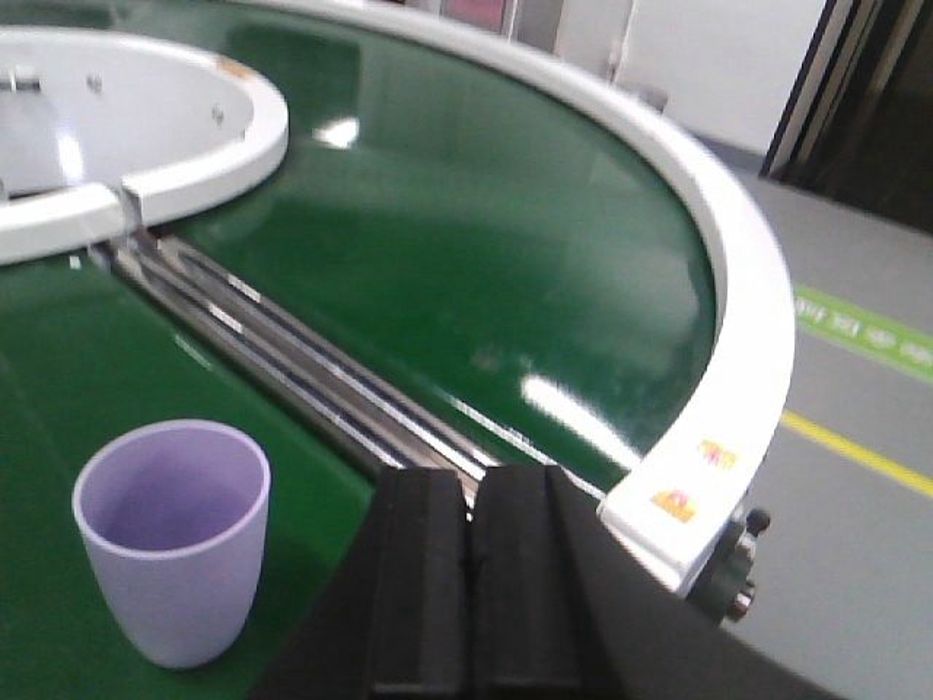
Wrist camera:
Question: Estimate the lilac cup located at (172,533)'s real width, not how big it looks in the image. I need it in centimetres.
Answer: It measures about 7.2 centimetres.

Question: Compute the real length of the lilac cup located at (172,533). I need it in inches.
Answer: I'd guess 4.5 inches.

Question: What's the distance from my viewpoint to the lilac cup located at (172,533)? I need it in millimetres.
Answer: It's roughly 357 millimetres from the lens.

